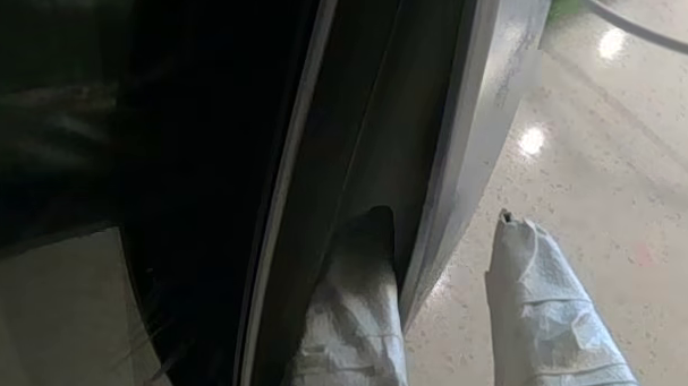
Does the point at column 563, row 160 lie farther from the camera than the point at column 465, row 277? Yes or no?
yes
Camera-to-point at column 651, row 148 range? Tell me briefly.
That's 38.5 centimetres.
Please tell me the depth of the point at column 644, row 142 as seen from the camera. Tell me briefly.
Its depth is about 38.6 centimetres.
